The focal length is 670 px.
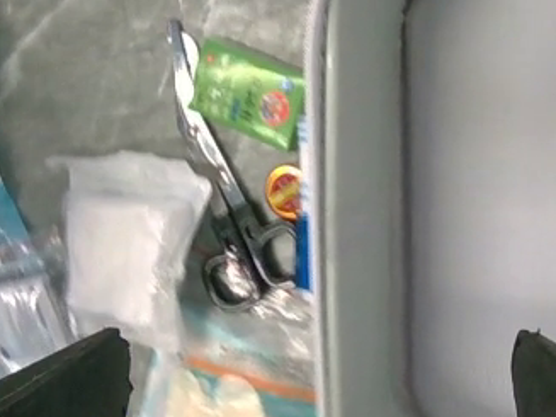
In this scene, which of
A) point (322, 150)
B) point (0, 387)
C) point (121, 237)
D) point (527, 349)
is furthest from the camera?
point (121, 237)

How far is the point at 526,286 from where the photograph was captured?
0.276 metres

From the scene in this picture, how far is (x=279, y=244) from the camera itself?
329mm

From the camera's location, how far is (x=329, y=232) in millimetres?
233

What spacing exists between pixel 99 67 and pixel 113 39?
1.7 cm

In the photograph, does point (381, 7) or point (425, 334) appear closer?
point (381, 7)

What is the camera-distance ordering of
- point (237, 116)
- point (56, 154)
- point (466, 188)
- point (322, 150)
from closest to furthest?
point (322, 150)
point (466, 188)
point (237, 116)
point (56, 154)

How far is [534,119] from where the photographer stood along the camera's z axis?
269 millimetres

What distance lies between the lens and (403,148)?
0.294 metres

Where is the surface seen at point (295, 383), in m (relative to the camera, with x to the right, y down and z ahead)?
(0.009, 0.088, 0.331)

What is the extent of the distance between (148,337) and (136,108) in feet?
0.388

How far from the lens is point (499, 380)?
287 millimetres

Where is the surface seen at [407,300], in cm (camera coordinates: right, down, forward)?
(5.9, 4.2, 30.1)

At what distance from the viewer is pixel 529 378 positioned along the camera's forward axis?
0.420 ft

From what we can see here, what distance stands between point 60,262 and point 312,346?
0.154 meters

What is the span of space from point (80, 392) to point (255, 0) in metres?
0.236

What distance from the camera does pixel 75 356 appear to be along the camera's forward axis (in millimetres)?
124

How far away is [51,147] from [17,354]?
12.2cm

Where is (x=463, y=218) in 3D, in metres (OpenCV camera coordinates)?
(0.081, 0.004, 0.287)

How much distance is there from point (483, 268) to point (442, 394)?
0.064m

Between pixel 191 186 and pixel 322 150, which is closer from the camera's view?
pixel 322 150

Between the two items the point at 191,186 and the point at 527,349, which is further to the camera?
the point at 191,186

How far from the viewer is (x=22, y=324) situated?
0.390m
